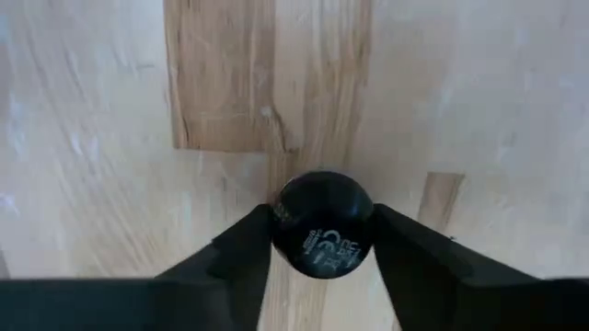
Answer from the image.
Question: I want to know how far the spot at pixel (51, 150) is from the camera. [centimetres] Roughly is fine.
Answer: 11 centimetres

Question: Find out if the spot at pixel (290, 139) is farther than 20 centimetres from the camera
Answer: no

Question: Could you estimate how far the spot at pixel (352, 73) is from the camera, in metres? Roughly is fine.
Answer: 0.11 metres

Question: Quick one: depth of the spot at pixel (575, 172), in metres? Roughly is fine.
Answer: 0.13 metres

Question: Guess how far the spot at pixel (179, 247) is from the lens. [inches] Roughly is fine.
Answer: 5 inches

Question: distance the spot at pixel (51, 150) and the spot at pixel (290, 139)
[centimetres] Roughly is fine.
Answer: 9 centimetres

